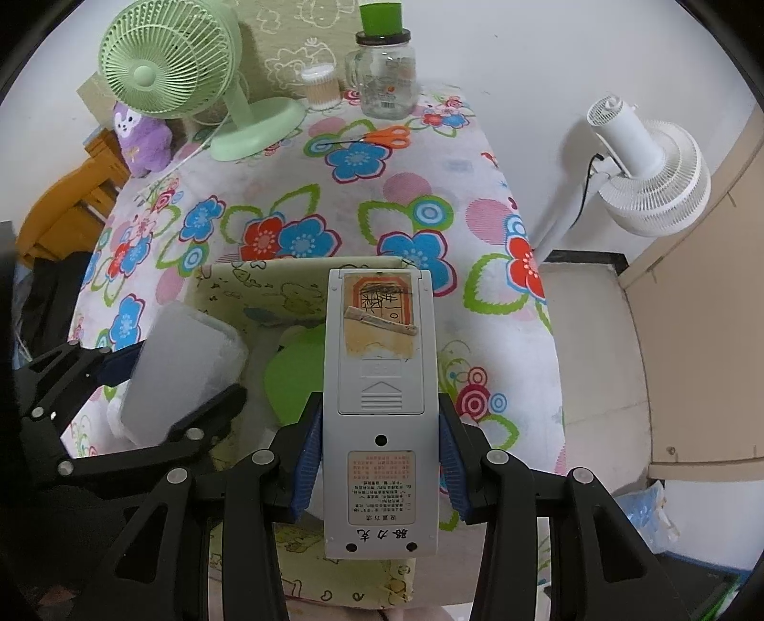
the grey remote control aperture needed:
42 mm.
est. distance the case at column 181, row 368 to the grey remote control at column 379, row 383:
103 mm.
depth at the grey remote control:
108 mm.
